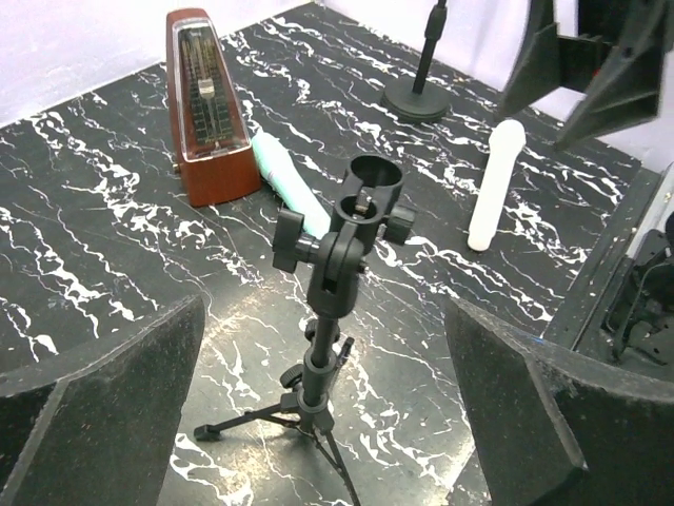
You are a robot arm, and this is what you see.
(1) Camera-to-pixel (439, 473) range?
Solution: Looks like 357 mm.
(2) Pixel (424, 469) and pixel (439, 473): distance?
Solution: Close to 13 mm.
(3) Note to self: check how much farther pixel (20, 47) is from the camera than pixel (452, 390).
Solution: Pixel (20, 47) sits 132 mm further back.
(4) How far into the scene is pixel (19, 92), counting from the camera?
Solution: I'd say 559 mm.
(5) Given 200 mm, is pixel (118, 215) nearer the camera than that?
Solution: No.
